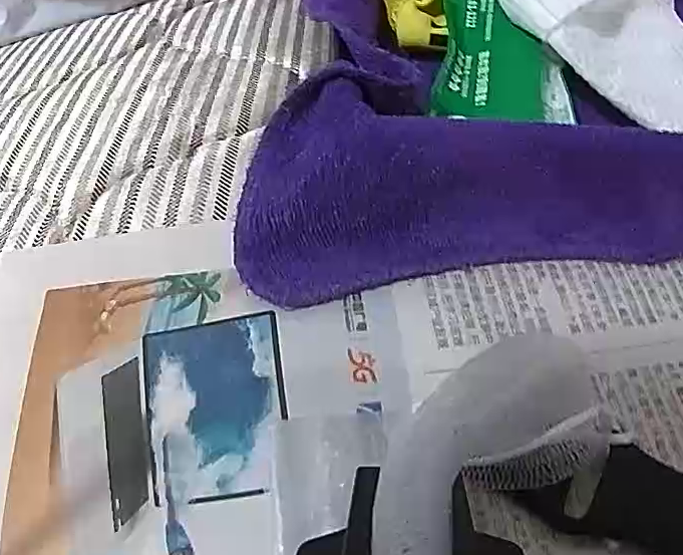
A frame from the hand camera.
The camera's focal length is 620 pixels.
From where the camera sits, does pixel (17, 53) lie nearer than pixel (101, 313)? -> No.
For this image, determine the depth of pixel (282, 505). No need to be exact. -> 5 inches.
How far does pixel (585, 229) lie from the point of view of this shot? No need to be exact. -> 6 inches.
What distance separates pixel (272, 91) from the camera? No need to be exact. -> 9 inches.
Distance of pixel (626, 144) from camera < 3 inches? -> No.
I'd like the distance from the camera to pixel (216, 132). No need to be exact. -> 9 inches.
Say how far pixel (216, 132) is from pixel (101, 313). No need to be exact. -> 3 inches.
